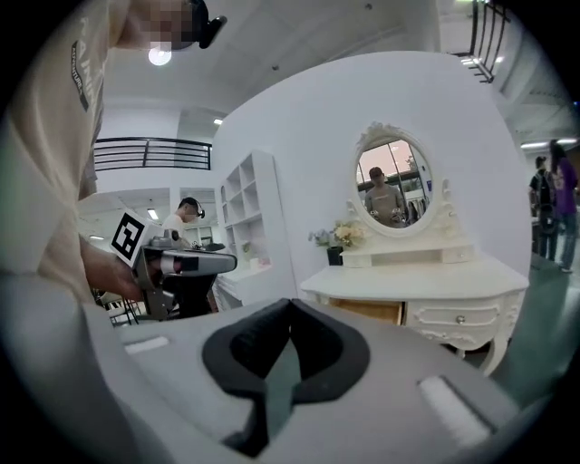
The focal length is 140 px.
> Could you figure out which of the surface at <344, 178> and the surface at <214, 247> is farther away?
the surface at <214, 247>
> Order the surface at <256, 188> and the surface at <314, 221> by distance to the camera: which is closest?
the surface at <314, 221>
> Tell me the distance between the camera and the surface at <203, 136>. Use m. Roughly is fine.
3.4 m
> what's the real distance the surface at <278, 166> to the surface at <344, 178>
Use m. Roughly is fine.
0.8 m
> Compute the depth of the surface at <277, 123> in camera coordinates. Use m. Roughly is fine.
1.3 m
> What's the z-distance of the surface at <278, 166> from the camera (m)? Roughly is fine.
1.4 m
